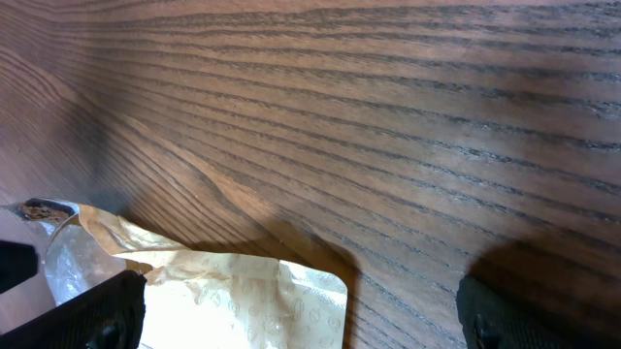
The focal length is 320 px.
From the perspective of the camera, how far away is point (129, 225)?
0.612 ft

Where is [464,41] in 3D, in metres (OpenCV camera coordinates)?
(0.045, -0.038, 0.089)

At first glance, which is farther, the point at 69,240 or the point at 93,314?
the point at 69,240

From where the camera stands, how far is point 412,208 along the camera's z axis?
4.05 inches

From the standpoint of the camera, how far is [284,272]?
0.128 meters

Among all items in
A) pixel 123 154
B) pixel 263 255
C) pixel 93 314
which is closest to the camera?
pixel 93 314

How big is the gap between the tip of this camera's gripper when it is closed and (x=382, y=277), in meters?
0.032

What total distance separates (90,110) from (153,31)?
9.4 centimetres

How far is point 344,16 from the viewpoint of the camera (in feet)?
0.354

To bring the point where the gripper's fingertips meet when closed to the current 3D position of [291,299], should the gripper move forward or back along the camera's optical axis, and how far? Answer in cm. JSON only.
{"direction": "forward", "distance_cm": 3.1}

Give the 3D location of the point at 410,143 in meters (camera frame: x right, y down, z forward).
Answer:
(0.033, -0.009, 0.101)

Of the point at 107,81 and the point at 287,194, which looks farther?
the point at 107,81

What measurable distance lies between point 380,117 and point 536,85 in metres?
0.043

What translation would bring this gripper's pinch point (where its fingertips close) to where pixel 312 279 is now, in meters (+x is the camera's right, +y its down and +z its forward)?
(0.002, 0.007, 0.029)

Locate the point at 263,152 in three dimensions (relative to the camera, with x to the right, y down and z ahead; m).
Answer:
(-0.019, -0.009, 0.136)

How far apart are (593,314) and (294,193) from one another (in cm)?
9.7

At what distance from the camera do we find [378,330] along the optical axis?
11.5 centimetres

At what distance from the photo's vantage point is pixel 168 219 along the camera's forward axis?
0.184 meters

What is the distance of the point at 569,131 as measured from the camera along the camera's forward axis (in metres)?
0.078

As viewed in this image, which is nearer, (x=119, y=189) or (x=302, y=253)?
(x=302, y=253)

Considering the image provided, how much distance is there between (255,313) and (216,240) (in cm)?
4.8

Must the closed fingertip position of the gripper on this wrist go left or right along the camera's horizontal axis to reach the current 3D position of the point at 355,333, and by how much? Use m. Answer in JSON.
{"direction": "right", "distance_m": 0.019}

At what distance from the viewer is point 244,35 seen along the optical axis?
0.134 meters

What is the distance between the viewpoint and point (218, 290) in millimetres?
131

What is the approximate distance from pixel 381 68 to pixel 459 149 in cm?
3.6

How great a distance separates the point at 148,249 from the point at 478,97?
0.558ft

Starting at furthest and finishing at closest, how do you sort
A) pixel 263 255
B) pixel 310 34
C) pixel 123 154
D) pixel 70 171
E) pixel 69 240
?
pixel 70 171, pixel 123 154, pixel 69 240, pixel 263 255, pixel 310 34
